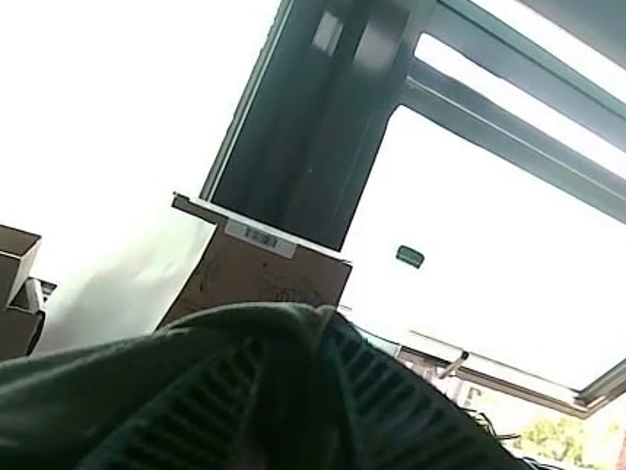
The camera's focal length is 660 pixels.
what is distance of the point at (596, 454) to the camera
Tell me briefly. Around 1.359 metres.
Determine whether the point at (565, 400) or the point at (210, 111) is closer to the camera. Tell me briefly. That would be the point at (210, 111).
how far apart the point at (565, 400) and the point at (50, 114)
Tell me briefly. Just about 1.080 metres.
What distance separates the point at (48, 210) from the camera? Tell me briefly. 0.858 metres.
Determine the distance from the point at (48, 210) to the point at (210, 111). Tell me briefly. Looks like 0.241 metres.
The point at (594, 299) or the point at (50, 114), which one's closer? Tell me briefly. the point at (50, 114)
